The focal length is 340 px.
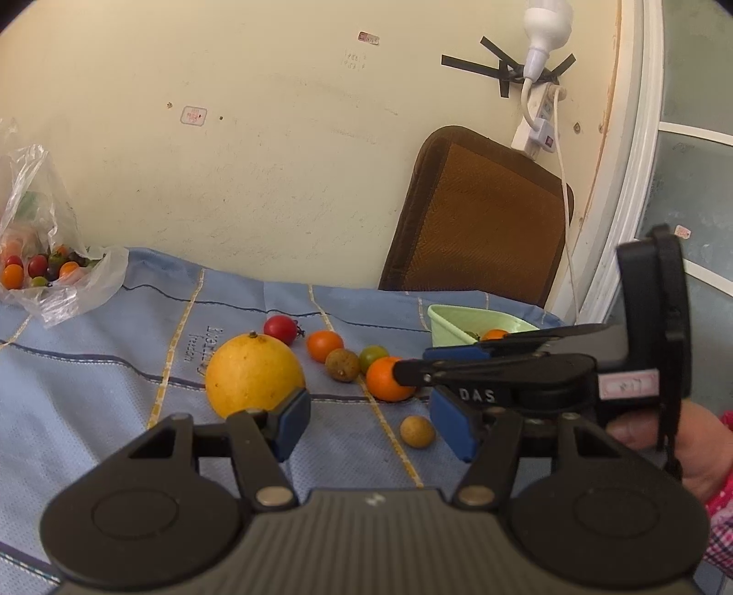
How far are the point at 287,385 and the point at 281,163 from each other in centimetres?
34.5

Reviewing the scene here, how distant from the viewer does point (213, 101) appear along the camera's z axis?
1.147 feet

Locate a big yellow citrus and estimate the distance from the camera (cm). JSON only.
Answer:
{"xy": [254, 376], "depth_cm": 18.1}

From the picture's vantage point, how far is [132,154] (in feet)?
1.103

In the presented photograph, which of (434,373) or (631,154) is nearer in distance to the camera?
(434,373)

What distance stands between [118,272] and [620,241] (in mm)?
814

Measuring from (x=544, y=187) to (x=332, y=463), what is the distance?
586mm

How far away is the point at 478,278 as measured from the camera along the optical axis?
58.6 centimetres

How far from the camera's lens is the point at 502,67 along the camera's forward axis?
446mm

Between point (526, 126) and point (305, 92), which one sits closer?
point (305, 92)

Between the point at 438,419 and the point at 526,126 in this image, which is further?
the point at 526,126

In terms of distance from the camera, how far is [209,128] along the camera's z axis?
1.197ft

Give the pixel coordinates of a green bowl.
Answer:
[458,321]

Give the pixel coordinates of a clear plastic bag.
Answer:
(50,270)

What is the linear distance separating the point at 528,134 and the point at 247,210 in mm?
461

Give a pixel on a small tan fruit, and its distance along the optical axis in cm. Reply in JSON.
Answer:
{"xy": [417, 431], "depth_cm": 22.2}

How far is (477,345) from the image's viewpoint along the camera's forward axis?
24.7cm

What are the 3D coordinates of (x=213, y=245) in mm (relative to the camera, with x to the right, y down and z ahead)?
(-227, -99, 436)

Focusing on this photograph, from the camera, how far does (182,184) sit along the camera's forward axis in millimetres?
384

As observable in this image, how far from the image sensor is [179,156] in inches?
14.38

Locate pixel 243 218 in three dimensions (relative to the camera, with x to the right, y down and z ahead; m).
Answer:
(-0.183, -0.135, 0.436)
